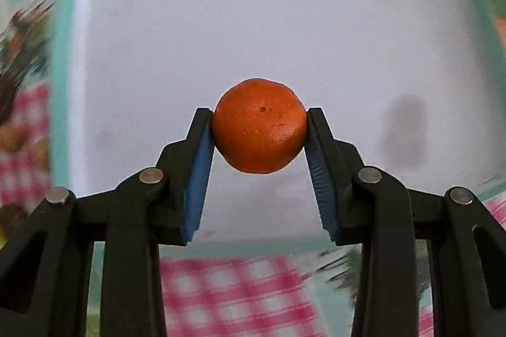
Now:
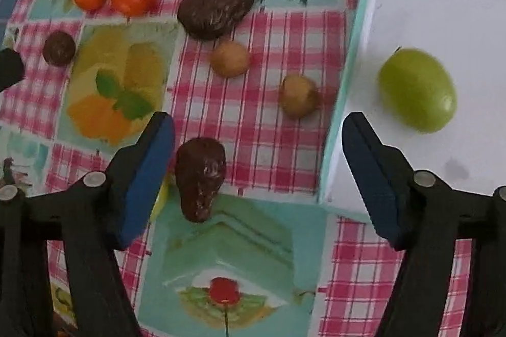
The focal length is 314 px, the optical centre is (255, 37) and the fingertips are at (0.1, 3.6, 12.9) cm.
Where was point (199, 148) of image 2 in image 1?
[13, 209]
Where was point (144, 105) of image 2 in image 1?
out of view
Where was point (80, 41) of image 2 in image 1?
out of view
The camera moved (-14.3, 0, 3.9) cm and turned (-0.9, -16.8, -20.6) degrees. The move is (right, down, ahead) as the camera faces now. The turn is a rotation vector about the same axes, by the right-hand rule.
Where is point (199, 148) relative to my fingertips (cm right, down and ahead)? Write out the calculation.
In image 1: (13, 209)
Lens distortion: too large to triangulate
Depth by eye ≈ 17.2 cm
Right of the camera ≈ -3.3 cm
Down from the camera ≈ 6.5 cm
From the fingertips = (right, down, depth) − fingertips = (-3.3, 6.5, 17.2) − (0.1, 3.6, 12.9) = (-3.4, 2.9, 4.3) cm
Between the fingers? no
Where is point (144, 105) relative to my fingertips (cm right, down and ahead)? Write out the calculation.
In image 1: out of view, so can't triangulate
Depth by eye ≈ 22.5 cm
Right of the camera ≈ -8.5 cm
Down from the camera ≈ 5.2 cm
From the fingertips = (right, down, depth) − fingertips = (-8.5, 5.2, 22.5) − (0.1, 3.6, 12.9) = (-8.6, 1.6, 9.6) cm
Between the fingers? no
